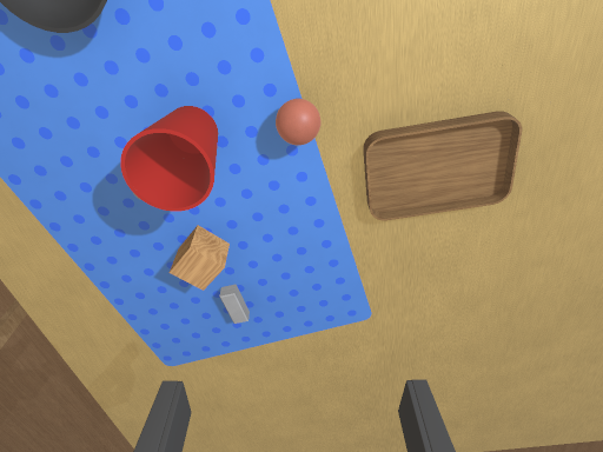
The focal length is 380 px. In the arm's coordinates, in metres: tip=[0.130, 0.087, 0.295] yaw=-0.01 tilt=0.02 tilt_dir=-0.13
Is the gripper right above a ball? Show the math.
Ball: at (298, 121)
Where the gripper would land: (291, 137)
Gap right in the image ~ 0.007 m
Gap up in the image ~ 0.013 m
Image right, in the arm's axes = (cos(yaw), sin(yaw)) = (cos(-0.01), sin(-0.01)) = (1.000, -0.010)
Image up, in the arm's axes = (-sin(yaw), cos(yaw)) = (0.010, 1.000)
Move = gap right * image right + gap up * image up = 0.007 * (1.000, -0.010) + 0.013 * (0.010, 1.000) = (0.007, 0.013) m
Target = tip + move = (0.130, 0.087) + (0.007, 0.013) = (0.137, 0.100) m
Distance to move = sqrt(0.007**2 + 0.013**2) = 0.015 m
Lined up (within 0.02 m)? 0.015 < 0.02, so yes
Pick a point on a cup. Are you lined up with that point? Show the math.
Cup: at (173, 160)
Where the gripper would land: (291, 137)
Gap right in the image ~ -0.107 m
Gap up in the image ~ -0.028 m
Image right, in the arm's axes = (cos(yaw), sin(yaw)) = (cos(-0.01), sin(-0.01)) = (1.000, -0.010)
Image up, in the arm's axes = (-sin(yaw), cos(yaw)) = (0.010, 1.000)
Move = gap right * image right + gap up * image up = -0.107 * (1.000, -0.010) + (-0.028) * (0.010, 1.000) = (-0.107, -0.027) m
Target = tip + move = (0.130, 0.087) + (-0.107, -0.027) = (0.023, 0.060) m
Distance to move = sqrt((-0.107)**2 + (-0.027)**2) = 0.110 m
Lined up (within 0.02 m)? 0.110 >= 0.02, so no
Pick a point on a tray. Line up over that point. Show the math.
Tray: at (441, 165)
Where the gripper would land: (291, 137)
Gap right in the image ~ 0.151 m
Gap up in the image ~ -0.043 m
Image right, in the arm's axes = (cos(yaw), sin(yaw)) = (cos(-0.01), sin(-0.01)) = (1.000, -0.010)
Image up, in the arm's axes = (-sin(yaw), cos(yaw)) = (0.010, 1.000)
Move = gap right * image right + gap up * image up = 0.151 * (1.000, -0.010) + (-0.043) * (0.010, 1.000) = (0.151, -0.045) m
Target = tip + move = (0.130, 0.087) + (0.151, -0.045) = (0.281, 0.042) m
Distance to move = sqrt(0.151**2 + (-0.045)**2) = 0.158 m
Already lined up (within 0.02 m)? 0.158 >= 0.02, so no
